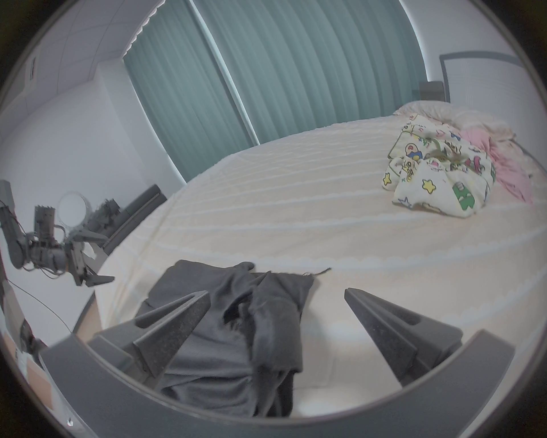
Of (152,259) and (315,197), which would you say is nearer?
(315,197)

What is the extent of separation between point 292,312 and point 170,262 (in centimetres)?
31.9

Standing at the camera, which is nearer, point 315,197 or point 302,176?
point 315,197

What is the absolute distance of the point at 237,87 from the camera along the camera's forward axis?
3.769 ft

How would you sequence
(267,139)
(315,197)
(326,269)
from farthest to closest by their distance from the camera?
1. (267,139)
2. (315,197)
3. (326,269)

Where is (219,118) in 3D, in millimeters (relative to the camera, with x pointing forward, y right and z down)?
(1442, -610, -1162)

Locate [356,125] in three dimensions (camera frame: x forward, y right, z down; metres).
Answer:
(0.689, 0.480, -0.535)

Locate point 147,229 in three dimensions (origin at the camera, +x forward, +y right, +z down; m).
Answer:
(0.581, -0.604, 0.049)

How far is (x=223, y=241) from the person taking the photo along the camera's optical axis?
0.295m

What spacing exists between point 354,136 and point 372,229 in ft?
1.844

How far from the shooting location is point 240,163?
0.860m

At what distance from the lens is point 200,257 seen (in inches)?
10.95

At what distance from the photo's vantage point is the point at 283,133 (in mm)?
1390

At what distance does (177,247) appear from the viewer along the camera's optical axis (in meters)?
0.346

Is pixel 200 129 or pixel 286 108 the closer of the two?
pixel 286 108

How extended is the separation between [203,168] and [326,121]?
5.829ft

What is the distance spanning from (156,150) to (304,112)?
2198 mm

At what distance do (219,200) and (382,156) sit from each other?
521mm

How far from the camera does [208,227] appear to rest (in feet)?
1.200

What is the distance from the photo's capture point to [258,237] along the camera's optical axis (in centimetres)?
26.6

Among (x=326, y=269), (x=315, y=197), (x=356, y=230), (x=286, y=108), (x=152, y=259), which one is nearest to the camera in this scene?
(x=326, y=269)

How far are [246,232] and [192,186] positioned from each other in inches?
31.02

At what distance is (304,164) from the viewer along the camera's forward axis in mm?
462
